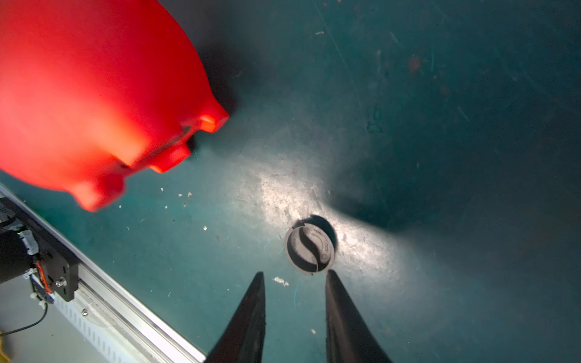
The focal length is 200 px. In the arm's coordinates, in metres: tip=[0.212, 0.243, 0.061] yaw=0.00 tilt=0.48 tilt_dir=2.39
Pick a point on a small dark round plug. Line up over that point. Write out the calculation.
Small dark round plug: at (309, 248)
Spot straight below the gripper: (317, 237)
Offset right in the image ≈ -0.005 m
Offset up in the image ≈ -0.009 m
Image right, in the arm's axes = (cos(yaw), sin(yaw)) = (cos(0.00), sin(0.00)) = (1.000, 0.000)
Image up, in the arm's axes = (-sin(yaw), cos(yaw)) = (0.000, 1.000)
Move = offset right * image right + offset up * image up = -0.005 * (1.000, 0.000) + (-0.009) * (0.000, 1.000) = (-0.005, -0.009) m
Target = tip + move = (0.212, 0.243) + (-0.005, -0.009) = (0.207, 0.234) m
Length of the move = sqrt((-0.005)^2 + (-0.009)^2) = 0.010 m
Lined up already (within 0.02 m)? 0.010 < 0.02, so yes
